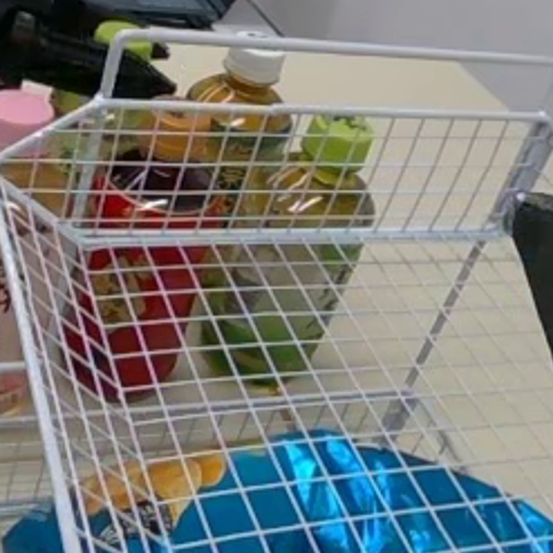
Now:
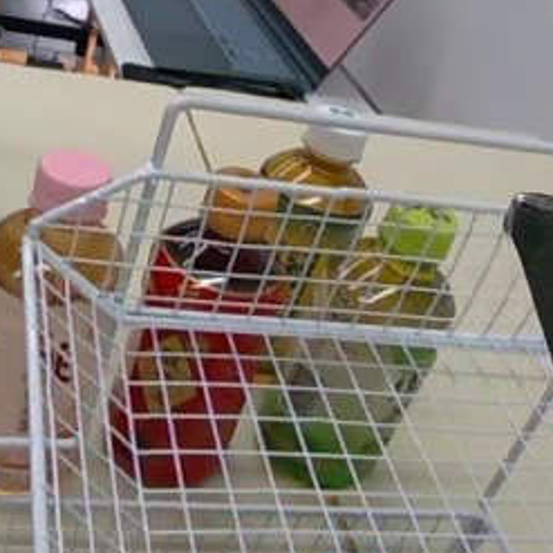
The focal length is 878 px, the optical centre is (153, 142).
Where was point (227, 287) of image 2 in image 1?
[174, 206]
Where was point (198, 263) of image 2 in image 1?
[146, 185]
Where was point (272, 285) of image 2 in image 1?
[213, 200]
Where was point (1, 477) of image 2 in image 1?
out of view
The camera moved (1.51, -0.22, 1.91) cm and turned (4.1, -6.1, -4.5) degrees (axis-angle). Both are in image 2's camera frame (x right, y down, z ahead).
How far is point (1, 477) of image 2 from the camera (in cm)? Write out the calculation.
Match in image 1: out of view, so can't triangulate
Depth by eye ≈ 39.5 cm
